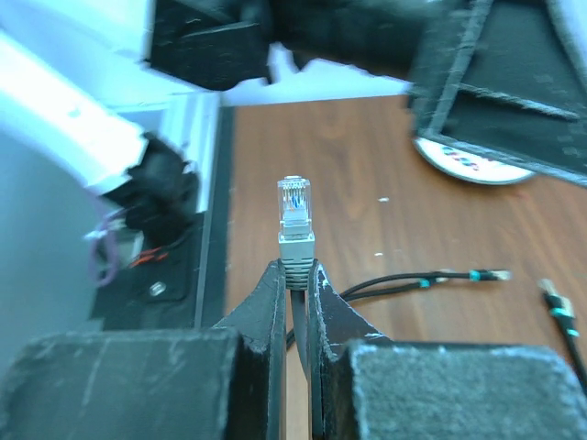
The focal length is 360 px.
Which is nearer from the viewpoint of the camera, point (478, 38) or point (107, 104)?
point (478, 38)

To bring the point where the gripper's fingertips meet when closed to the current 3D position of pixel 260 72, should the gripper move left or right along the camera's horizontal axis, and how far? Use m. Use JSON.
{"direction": "left", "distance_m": 0.025}

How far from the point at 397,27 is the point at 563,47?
80 millimetres

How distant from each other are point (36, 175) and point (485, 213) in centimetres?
67.4

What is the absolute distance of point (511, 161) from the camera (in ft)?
0.482

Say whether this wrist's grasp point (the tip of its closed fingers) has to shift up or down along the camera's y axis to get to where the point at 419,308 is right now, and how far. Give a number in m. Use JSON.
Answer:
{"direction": "down", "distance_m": 0.080}

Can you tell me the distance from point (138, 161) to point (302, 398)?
296mm

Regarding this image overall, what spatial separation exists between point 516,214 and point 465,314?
0.170 m

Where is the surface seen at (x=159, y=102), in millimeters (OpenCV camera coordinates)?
(-253, -220, 640)

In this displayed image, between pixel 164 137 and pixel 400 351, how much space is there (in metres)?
0.626

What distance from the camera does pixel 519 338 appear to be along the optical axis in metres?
0.399

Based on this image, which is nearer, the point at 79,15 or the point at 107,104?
the point at 79,15

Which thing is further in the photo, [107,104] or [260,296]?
[107,104]

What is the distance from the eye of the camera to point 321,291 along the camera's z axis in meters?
0.110

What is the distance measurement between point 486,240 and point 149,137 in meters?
0.425

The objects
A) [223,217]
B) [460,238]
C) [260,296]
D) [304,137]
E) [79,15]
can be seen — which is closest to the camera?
[260,296]

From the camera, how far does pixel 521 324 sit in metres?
0.407

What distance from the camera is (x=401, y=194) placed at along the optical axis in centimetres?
51.2

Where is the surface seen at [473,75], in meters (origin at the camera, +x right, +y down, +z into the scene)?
(0.071, -0.061, 0.146)

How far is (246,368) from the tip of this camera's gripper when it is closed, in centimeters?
10.8

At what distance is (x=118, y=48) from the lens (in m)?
0.225

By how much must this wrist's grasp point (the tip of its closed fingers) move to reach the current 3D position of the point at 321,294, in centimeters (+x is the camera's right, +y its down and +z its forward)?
(0.8, 0.3, -4.2)

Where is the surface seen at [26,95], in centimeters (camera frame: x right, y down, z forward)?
(-21.9, -10.4, 28.4)

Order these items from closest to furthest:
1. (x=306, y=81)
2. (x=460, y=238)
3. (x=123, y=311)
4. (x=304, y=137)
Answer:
(x=123, y=311) < (x=460, y=238) < (x=304, y=137) < (x=306, y=81)

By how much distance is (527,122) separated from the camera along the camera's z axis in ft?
0.471

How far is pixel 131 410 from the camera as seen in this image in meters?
0.030

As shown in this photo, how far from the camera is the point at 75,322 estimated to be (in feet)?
1.408
